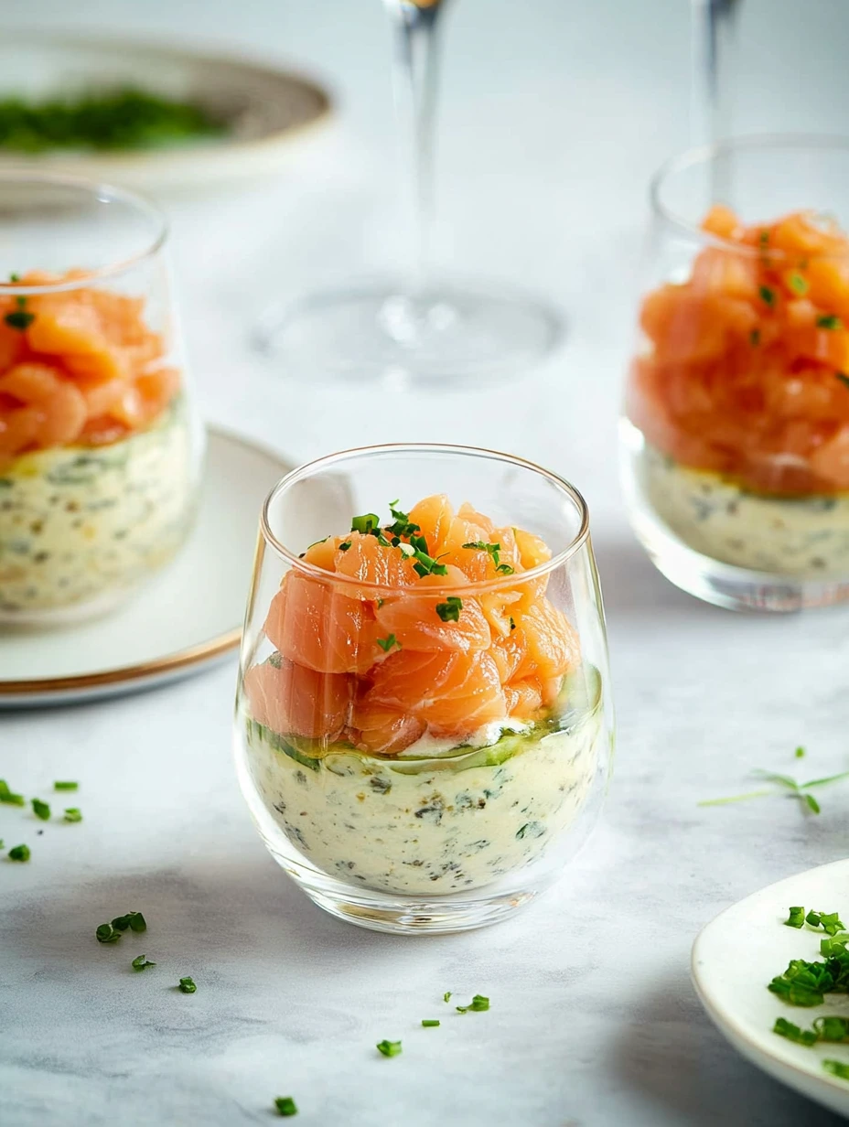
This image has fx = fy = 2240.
The longest side of the glass rim near (424,448) is approximately 5.8 centimetres.
From the image, the width of the stemless glass tumbler near (425,685) is estimated at 8.5 centimetres.
The estimated depth of the glass rim near (424,448) from the camera is 42.5 centimetres.
In this image, the depth of the stemless glass tumbler near (425,685) is roughly 38.0 centimetres.
